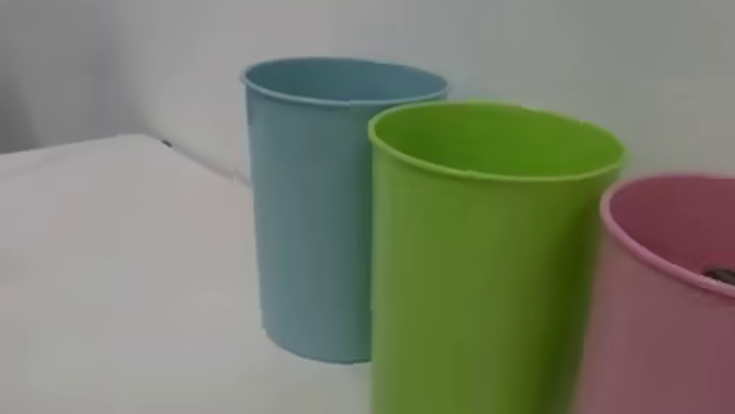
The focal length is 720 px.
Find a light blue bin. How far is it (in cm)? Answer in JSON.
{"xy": [309, 137], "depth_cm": 50.9}
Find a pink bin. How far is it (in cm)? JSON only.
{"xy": [670, 385], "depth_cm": 32.2}
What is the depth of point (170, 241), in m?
0.786
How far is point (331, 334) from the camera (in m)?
0.594
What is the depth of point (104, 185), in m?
0.917
